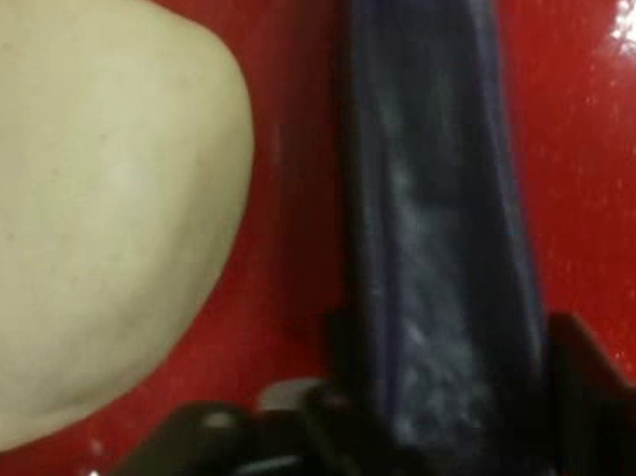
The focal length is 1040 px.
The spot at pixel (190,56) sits 7.0 inches from the camera.
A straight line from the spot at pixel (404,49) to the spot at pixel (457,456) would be 2.8 inches long.
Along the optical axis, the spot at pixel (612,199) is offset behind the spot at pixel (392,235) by 1.5 inches.
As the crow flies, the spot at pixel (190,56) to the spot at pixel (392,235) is 1.8 inches.
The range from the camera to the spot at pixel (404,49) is 7.3 inches.
